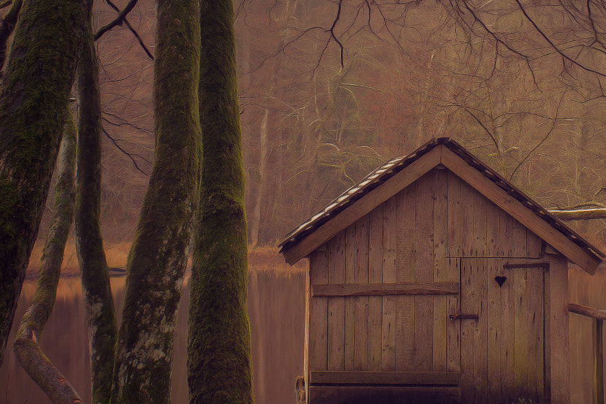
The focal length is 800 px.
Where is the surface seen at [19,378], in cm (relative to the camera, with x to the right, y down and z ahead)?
(-559, 346, 1751)

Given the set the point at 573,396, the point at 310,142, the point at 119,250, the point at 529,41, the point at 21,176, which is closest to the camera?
the point at 21,176

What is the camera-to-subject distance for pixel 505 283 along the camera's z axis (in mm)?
10184

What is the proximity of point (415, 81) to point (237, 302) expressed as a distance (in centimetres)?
2412

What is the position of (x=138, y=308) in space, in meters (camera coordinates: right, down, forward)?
(-0.99, 0.64, 5.22)

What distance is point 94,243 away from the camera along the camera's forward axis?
22.8 feet

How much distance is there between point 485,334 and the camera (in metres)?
10.2

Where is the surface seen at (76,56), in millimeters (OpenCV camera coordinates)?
(-1258, -832, 4666)

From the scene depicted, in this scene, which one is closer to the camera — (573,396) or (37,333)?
(37,333)

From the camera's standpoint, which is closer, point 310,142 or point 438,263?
point 438,263

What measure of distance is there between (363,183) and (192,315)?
4.49 metres

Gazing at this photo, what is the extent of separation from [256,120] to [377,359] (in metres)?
26.1

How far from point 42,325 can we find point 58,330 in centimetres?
1438

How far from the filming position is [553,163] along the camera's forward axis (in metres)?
29.2

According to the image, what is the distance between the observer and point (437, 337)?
33.5ft

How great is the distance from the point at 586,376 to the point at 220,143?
1552 centimetres

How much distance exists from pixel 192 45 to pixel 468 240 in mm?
5729

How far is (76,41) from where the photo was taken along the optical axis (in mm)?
4617

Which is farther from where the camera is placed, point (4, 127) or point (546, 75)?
point (546, 75)

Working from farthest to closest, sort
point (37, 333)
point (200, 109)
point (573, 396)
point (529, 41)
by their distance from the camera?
point (529, 41) > point (573, 396) > point (37, 333) > point (200, 109)

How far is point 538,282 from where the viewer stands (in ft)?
33.4

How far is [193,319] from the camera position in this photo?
6.21 metres

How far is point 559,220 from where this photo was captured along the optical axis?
10909mm
